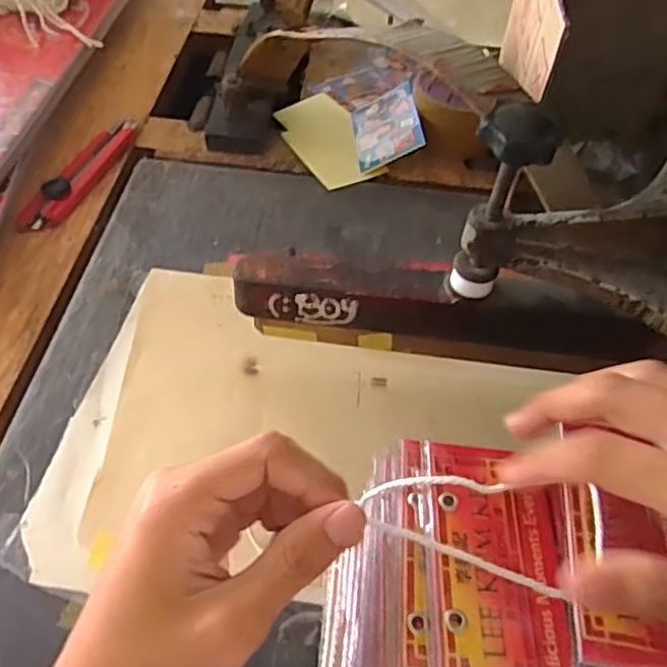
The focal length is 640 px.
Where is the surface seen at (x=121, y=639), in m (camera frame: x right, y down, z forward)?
(-0.072, 0.103, 0.216)

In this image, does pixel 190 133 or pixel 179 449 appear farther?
pixel 190 133

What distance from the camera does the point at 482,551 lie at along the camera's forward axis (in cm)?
25.5

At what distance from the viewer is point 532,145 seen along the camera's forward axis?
0.27m

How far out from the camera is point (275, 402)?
39.4 cm

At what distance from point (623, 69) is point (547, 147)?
0.33 metres

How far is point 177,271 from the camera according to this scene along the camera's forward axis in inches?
18.31

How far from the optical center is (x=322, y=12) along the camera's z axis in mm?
730

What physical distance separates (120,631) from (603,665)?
0.17 metres

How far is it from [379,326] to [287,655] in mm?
174

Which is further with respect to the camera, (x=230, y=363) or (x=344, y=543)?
(x=230, y=363)

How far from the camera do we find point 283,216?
1.670ft

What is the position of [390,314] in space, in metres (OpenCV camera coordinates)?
(0.031, -0.010, 0.351)

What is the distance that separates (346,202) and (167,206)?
14.1cm

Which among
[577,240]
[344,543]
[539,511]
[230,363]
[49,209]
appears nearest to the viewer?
[344,543]

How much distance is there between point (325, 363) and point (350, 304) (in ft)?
0.26

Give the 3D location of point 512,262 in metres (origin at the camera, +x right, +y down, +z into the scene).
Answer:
(0.087, -0.034, 0.310)

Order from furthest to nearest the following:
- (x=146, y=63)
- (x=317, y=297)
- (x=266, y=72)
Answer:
(x=146, y=63) → (x=266, y=72) → (x=317, y=297)

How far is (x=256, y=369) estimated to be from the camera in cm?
41.0

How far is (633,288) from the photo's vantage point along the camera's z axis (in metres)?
0.30

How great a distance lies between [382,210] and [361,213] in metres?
0.02

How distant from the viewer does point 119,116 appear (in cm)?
59.2

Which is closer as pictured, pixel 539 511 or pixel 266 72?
pixel 539 511
